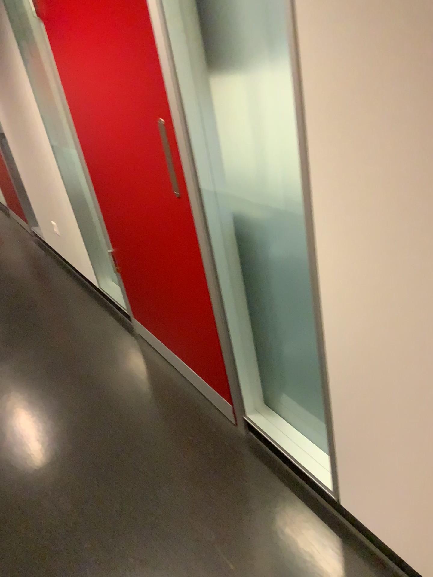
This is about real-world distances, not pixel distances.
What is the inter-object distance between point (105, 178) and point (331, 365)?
4.21ft

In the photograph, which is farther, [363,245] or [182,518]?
[182,518]

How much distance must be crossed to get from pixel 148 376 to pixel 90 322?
72cm

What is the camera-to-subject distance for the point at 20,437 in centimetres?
198

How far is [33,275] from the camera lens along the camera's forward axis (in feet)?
11.6

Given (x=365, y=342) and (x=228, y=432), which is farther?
(x=228, y=432)

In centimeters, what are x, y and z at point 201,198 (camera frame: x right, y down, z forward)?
(-4, -24, 138)

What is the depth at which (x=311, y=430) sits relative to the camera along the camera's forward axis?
153 centimetres

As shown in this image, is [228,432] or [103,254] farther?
[103,254]

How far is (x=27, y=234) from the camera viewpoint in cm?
445

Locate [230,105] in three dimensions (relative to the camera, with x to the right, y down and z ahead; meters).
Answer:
(0.04, -0.47, 1.26)

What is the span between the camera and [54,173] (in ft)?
9.03

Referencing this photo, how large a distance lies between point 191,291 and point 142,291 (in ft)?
1.88

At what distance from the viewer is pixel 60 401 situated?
7.06 ft

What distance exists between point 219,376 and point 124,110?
0.99 m

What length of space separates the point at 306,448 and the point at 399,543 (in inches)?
15.2

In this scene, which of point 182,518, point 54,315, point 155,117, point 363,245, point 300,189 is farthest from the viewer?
point 54,315

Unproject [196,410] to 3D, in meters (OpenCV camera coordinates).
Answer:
(-0.08, 0.52, 1.94)

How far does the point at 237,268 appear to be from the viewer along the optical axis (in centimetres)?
150

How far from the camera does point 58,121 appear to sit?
2371 mm

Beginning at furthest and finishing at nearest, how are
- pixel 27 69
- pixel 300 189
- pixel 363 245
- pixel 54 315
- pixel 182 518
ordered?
pixel 54 315 > pixel 27 69 > pixel 182 518 > pixel 300 189 > pixel 363 245

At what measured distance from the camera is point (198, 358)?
6.16 feet

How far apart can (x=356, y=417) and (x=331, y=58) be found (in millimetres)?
773
